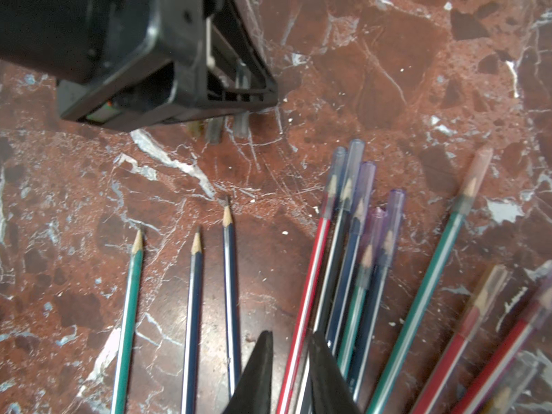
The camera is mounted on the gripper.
What's the depth to the spot at [497, 187]?
Answer: 0.144 m
What's the depth to the spot at [197, 204]?
Answer: 0.168 m
What's the depth to the spot at [490, 250]?
Answer: 0.138 m
What's the depth to the spot at [367, 124]?
Answer: 0.162 m
